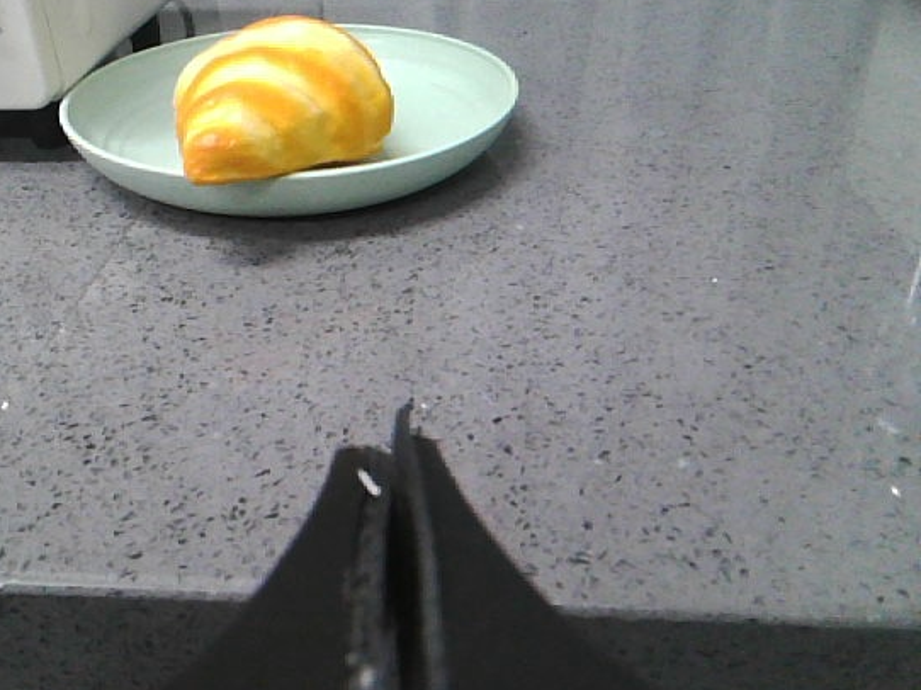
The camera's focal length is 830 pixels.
how much further does the gripper need to advance to be level with the plate @ (454, 96) -> 12.1 inches.
For alignment with the plate @ (454, 96), how much vertical motion in the tool frame does the gripper need? -> Up: 0.5 inches.
Left or right: which way must the jaws travel to line up with the plate @ (454, 96)? -> Right.
